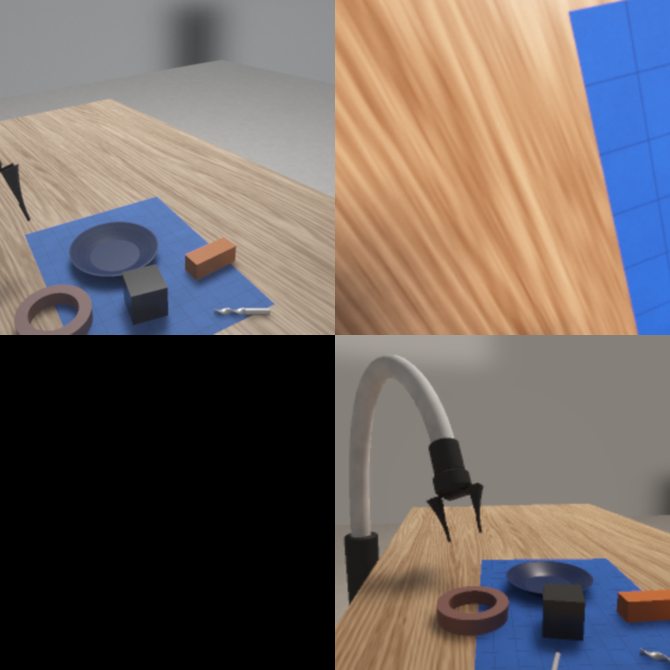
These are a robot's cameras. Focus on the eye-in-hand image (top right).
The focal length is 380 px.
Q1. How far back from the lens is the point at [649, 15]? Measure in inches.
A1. About 6.0 inches.

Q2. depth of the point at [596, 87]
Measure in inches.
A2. About 6.1 inches.

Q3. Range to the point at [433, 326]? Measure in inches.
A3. About 6.7 inches.

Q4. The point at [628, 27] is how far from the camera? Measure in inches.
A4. About 6.0 inches.

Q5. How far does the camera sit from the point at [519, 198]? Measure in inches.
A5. About 6.4 inches.

